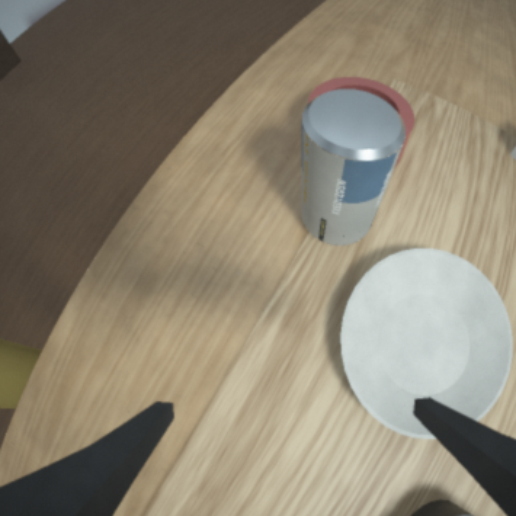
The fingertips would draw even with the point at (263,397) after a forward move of 12.9 cm.
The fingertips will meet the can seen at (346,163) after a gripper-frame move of 3.4 cm right, 11.6 cm up and 6.3 cm forward.
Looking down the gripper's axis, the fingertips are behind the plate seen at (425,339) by 13.0 cm.
